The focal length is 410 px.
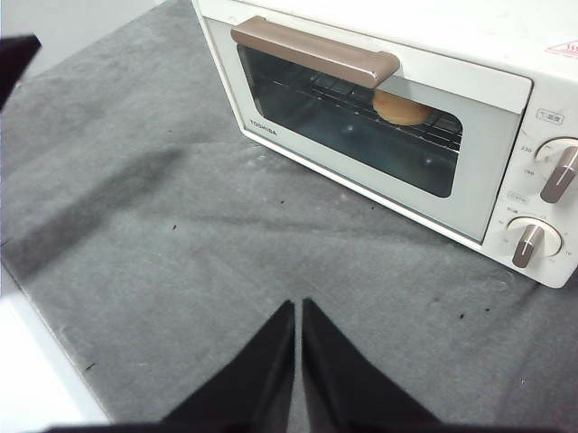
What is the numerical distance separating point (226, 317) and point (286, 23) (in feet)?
0.86

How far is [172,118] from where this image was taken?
1.951 feet

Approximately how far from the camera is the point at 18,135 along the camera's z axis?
2.087 ft

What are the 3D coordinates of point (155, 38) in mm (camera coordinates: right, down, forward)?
(-259, -327, 755)

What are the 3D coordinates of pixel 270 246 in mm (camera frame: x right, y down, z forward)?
(-27, 33, 426)

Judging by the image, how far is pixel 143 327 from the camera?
1.292ft

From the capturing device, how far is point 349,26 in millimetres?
271

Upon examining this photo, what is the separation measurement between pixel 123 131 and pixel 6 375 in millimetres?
348

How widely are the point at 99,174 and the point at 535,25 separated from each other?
509 millimetres

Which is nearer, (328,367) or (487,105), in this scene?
(328,367)

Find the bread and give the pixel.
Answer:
(404, 108)

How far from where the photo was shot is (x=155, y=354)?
0.37m

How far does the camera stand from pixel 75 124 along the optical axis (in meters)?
0.63

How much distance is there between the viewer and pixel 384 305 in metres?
0.36

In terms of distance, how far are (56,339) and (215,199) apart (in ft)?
0.70

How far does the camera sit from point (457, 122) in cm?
26.9

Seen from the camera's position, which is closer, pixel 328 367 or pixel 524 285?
pixel 328 367

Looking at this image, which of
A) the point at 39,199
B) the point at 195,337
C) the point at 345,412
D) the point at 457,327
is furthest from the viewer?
the point at 39,199
